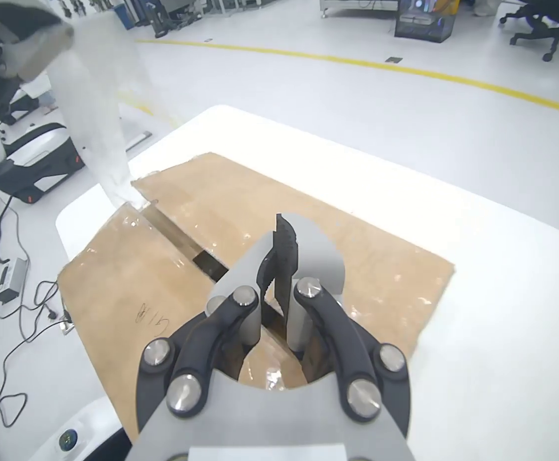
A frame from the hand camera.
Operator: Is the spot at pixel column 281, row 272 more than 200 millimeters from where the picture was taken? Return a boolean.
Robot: False
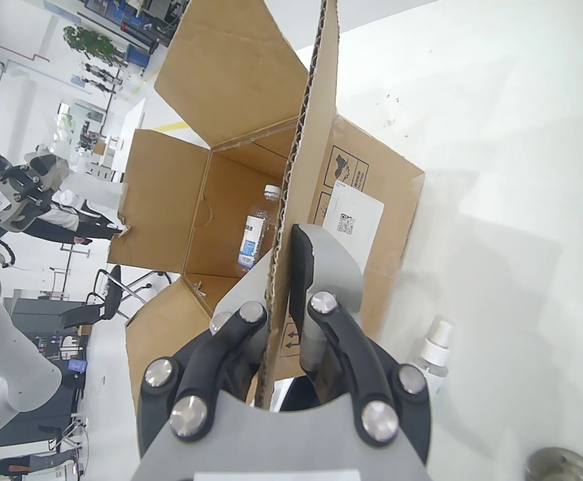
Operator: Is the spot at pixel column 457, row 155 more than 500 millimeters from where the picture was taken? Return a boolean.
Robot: False
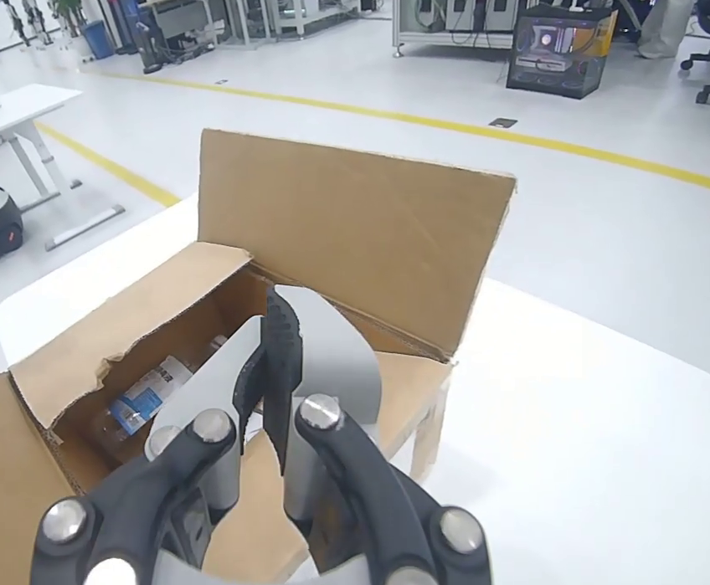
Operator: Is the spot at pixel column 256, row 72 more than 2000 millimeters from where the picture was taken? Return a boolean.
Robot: True
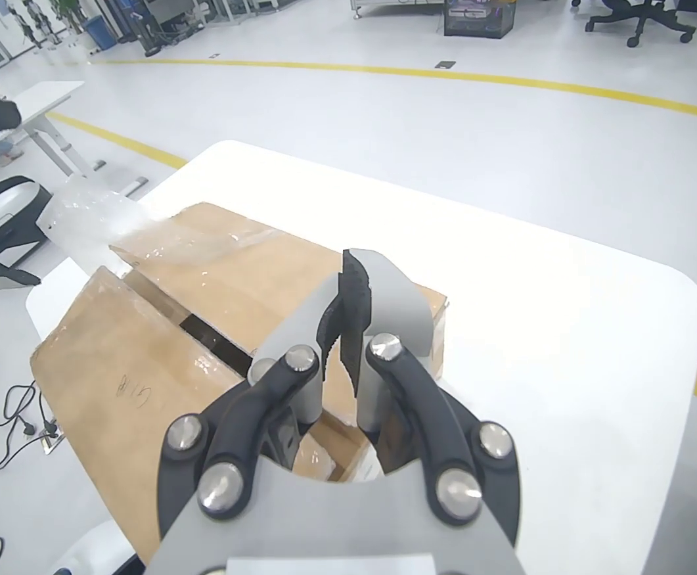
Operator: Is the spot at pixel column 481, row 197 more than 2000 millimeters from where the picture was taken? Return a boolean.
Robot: False
